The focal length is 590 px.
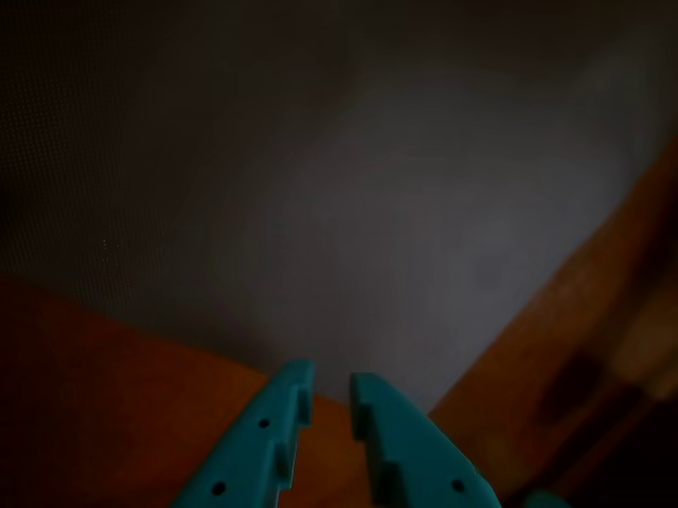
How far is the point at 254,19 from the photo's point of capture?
12.8cm

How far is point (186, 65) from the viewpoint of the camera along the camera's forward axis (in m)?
0.13

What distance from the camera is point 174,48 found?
4.94 inches

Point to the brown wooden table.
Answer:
[96,382]

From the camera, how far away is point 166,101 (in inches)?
5.29

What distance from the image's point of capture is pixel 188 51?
5.01 inches

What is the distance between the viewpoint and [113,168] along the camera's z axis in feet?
0.46

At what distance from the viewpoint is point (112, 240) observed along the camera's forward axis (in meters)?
0.15

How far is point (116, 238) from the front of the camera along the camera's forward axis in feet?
0.49

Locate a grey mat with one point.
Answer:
[319, 212]
